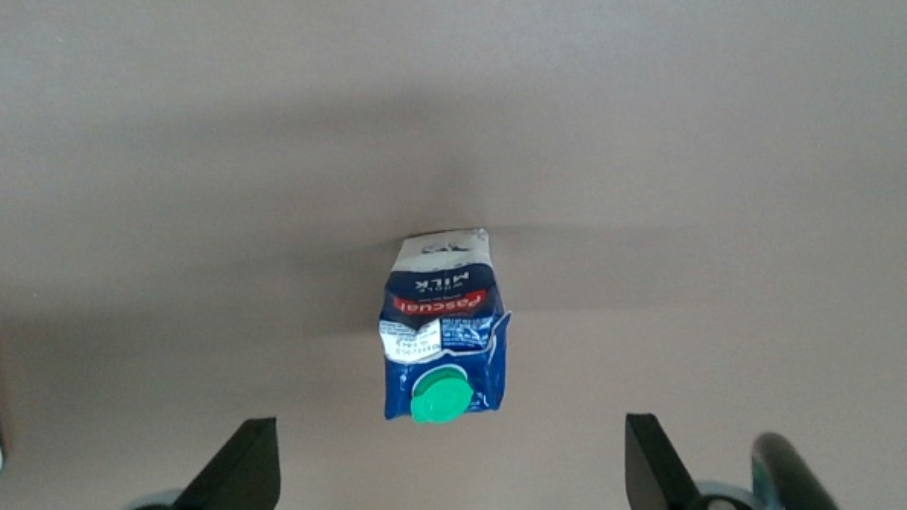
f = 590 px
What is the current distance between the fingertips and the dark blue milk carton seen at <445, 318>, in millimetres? My estimate: 158 millimetres.
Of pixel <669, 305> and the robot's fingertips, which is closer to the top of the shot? Pixel <669, 305> is closer to the top edge than the robot's fingertips.
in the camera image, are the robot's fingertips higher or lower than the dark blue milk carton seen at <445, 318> In the camera image, the robot's fingertips appear lower than the dark blue milk carton seen at <445, 318>.
